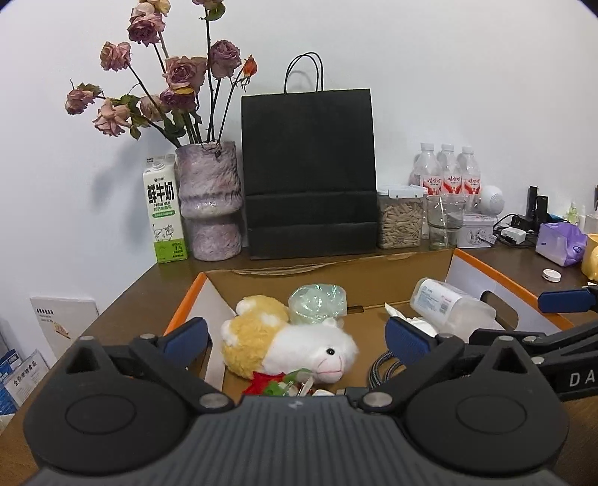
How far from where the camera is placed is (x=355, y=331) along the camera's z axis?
0.305 meters

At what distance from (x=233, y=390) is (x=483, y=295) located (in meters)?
0.285

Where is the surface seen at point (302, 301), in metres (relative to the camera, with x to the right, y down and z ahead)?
(0.005, 0.050, 0.270)

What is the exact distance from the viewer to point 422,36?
0.496 meters

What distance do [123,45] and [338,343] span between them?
59.8 cm

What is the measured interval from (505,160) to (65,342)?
5.409 feet

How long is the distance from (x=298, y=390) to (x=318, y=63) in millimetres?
635

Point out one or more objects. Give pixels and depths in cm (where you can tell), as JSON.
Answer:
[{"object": "black paper bag", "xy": [308, 172], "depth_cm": 51.2}, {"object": "iridescent plastic bag", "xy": [318, 303], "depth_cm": 26.7}, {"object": "milk carton", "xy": [164, 213], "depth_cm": 54.5}, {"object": "glass", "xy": [444, 221]}, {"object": "open cardboard box", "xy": [373, 283], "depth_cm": 33.6}, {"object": "seed container", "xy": [400, 217], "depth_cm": 54.0}]

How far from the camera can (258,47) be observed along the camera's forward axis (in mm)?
518

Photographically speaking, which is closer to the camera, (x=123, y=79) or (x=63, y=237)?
(x=123, y=79)

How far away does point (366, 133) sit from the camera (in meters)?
0.480

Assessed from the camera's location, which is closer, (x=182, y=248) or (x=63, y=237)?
(x=182, y=248)

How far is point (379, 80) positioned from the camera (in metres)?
0.545

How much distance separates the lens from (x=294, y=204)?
52.9 centimetres

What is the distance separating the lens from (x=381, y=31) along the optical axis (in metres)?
0.500

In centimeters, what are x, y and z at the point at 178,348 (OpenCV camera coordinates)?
(-5.2, 4.3, 10.9)

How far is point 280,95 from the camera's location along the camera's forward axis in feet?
1.556

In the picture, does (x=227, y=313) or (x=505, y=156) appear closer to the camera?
(x=227, y=313)
